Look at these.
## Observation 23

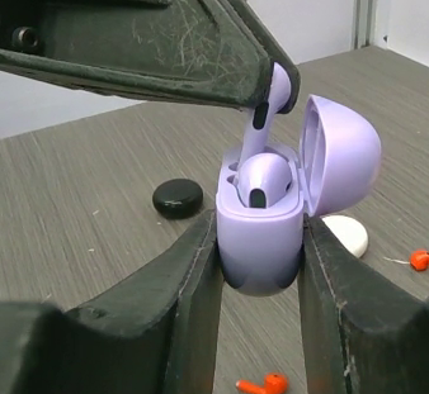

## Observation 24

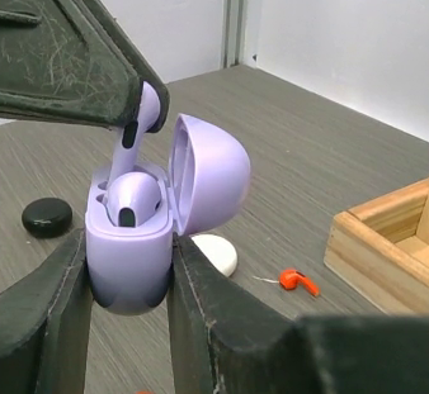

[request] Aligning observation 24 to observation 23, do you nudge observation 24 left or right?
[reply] right
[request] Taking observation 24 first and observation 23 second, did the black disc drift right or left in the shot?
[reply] right
